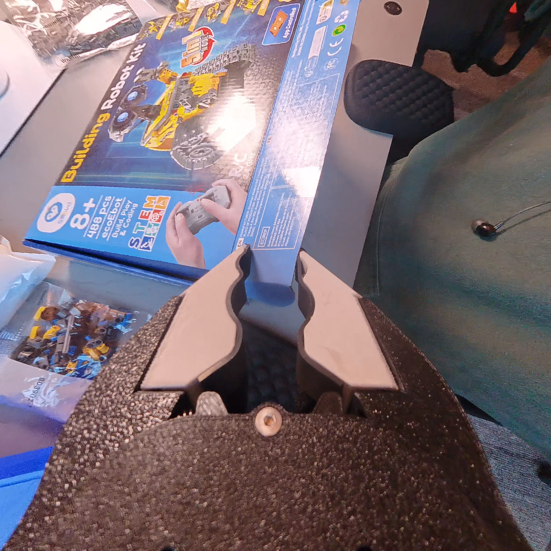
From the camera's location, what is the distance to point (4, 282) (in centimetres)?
23.9

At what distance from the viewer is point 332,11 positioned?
194 millimetres

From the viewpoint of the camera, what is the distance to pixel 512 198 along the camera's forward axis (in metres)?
0.210

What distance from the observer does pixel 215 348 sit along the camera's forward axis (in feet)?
0.242

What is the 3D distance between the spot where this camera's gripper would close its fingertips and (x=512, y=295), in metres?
0.208

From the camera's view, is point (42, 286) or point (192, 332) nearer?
point (192, 332)

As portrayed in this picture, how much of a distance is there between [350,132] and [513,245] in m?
0.270

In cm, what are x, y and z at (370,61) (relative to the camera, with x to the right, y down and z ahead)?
(15.3, -34.5, 37.3)

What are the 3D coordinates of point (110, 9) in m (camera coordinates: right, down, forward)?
(-0.245, -0.396, 0.343)

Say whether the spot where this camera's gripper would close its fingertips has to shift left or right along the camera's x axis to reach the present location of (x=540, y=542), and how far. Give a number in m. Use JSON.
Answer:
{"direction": "right", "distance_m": 1.033}

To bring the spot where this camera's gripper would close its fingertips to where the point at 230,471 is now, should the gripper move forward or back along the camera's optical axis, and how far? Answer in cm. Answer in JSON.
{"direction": "back", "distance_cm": 10.8}

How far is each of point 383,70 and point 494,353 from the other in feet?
1.417

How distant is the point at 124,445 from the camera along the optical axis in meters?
0.050

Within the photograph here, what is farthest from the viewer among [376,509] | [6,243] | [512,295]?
[6,243]

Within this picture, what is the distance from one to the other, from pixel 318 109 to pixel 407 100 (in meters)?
0.307

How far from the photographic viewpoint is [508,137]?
0.235 m

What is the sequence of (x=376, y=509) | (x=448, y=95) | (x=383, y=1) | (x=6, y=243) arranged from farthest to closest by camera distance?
(x=383, y=1) → (x=448, y=95) → (x=6, y=243) → (x=376, y=509)

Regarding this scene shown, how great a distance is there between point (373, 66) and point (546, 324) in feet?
1.389

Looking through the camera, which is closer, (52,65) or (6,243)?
(6,243)

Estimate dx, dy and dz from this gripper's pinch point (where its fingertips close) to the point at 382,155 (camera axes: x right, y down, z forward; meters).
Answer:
(0.165, -0.170, 0.204)

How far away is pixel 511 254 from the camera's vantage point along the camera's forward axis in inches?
7.89

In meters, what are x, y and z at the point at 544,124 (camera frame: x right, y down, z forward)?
(0.243, -0.136, 0.209)

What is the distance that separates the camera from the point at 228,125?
0.630ft

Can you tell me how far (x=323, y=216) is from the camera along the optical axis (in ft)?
1.066

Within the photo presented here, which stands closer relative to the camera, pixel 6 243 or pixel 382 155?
pixel 6 243

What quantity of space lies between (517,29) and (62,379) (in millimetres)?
1520

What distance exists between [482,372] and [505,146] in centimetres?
22.5
